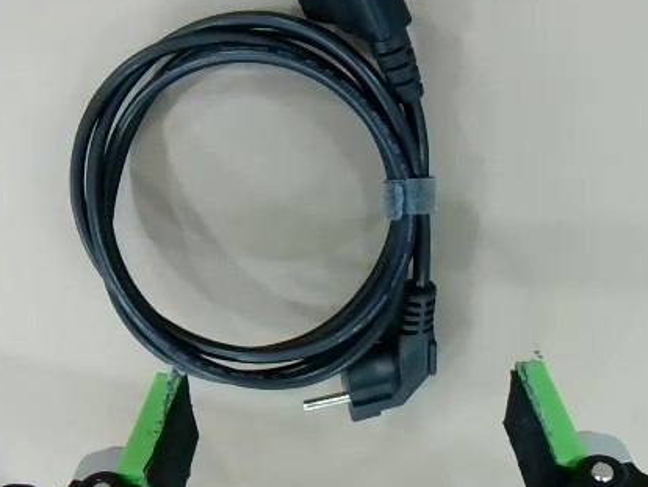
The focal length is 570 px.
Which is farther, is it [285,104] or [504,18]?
[285,104]

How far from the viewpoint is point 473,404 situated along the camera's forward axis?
24.4cm

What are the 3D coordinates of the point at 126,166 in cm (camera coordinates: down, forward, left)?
(-3.4, 24.6, 9.0)

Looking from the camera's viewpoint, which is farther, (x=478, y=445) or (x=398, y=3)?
(x=478, y=445)

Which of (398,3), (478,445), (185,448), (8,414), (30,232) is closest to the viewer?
(185,448)

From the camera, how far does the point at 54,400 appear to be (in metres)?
0.311

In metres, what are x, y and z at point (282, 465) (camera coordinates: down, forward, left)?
(0.116, 0.282, 0.023)

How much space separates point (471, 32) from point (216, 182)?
0.120 meters

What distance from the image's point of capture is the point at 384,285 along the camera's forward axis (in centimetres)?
19.9

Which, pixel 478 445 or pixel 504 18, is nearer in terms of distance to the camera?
pixel 504 18

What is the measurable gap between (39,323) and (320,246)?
0.571 feet

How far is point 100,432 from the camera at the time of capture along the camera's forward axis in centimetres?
30.9

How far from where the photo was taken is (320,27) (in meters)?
0.190

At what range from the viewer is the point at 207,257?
25.1 cm

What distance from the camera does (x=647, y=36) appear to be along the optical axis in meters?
0.178

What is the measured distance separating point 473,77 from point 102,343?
22.4 centimetres

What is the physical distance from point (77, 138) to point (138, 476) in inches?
6.34

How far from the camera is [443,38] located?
7.77 inches

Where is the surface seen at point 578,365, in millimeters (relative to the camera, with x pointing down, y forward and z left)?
(54, 227, -110)

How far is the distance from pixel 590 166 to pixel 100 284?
23.1cm

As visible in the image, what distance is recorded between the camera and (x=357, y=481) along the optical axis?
0.901ft

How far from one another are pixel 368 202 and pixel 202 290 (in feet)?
0.291

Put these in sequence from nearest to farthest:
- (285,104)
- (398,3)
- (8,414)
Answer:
(398,3) → (285,104) → (8,414)
